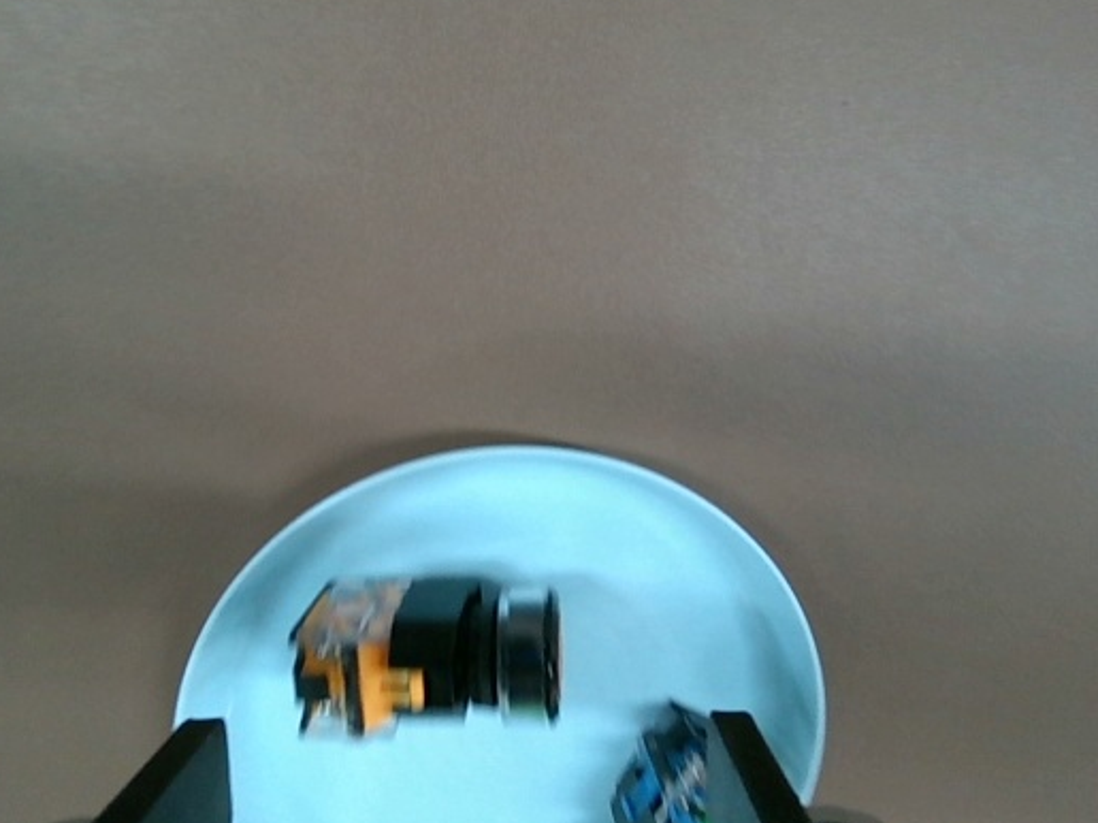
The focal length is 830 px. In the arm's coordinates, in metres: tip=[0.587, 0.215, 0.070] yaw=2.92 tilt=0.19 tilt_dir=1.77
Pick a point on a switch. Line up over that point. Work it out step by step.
Switch: at (433, 659)
Spot straight below the gripper: (468, 620)
Offset right in the image ≈ -0.009 m
Offset up in the image ≈ -0.006 m
Image right, in the arm's axes = (cos(yaw), sin(yaw)) = (cos(2.92), sin(2.92)) = (-0.976, 0.220)
Image up, in the arm's axes = (-sin(yaw), cos(yaw)) = (-0.220, -0.976)
Move = offset right × image right + offset up × image up = -0.009 × (-0.976, 0.220) + (-0.006) × (-0.220, -0.976) = (0.010, 0.004) m
Target = tip + move = (0.587, 0.215) + (0.010, 0.004) = (0.597, 0.219) m
Distance to move = √(0.010² + 0.004²) = 0.011 m
Lined up to begin with (within 0.02 m)? 0.011 < 0.02, so yes
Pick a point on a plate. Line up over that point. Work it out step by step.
Plate: at (474, 519)
Spot straight below the gripper: (468, 620)
Offset right in the image ≈ 0.003 m
Offset up in the image ≈ 0.016 m
Image right, in the arm's axes = (cos(yaw), sin(yaw)) = (cos(2.92), sin(2.92)) = (-0.976, 0.220)
Image up, in the arm's axes = (-sin(yaw), cos(yaw)) = (-0.220, -0.976)
Move = offset right × image right + offset up × image up = 0.003 × (-0.976, 0.220) + 0.016 × (-0.220, -0.976) = (-0.006, -0.015) m
Target = tip + move = (0.587, 0.215) + (-0.006, -0.015) = (0.581, 0.200) m
Distance to move = √((-0.006)² + (-0.015)²) = 0.016 m
Lined up to begin with (within 0.02 m)? 0.016 < 0.02, so yes
